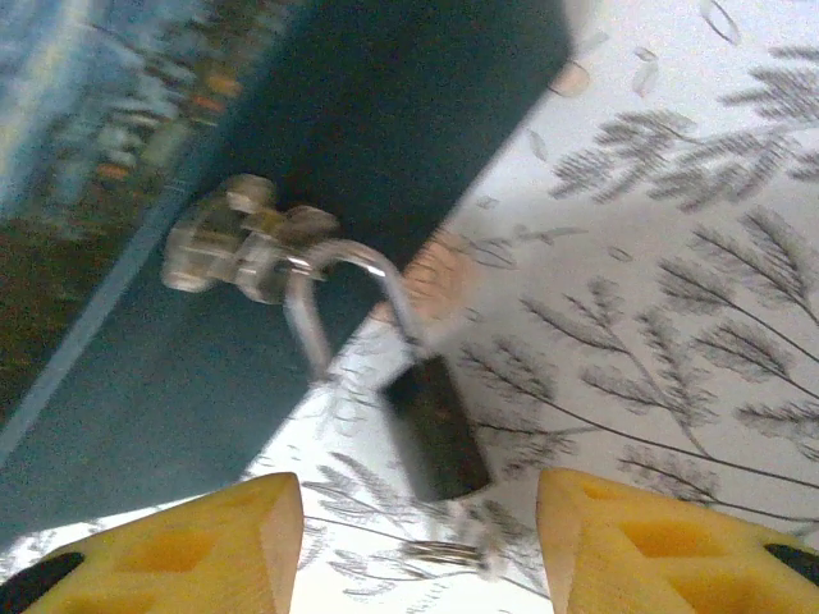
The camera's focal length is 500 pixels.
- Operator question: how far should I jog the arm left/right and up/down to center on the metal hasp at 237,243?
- 30 millimetres left; 46 millimetres up
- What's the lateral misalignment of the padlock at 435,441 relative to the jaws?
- 3 millimetres right
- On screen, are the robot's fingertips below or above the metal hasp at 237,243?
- below
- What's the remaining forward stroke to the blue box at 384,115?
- roughly 28 millimetres
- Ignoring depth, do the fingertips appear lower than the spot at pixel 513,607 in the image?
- no
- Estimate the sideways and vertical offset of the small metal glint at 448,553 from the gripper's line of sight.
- 8 millimetres right; 34 millimetres down
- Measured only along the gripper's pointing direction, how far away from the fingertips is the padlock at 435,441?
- roughly 10 millimetres
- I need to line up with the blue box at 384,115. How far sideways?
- 6 millimetres left
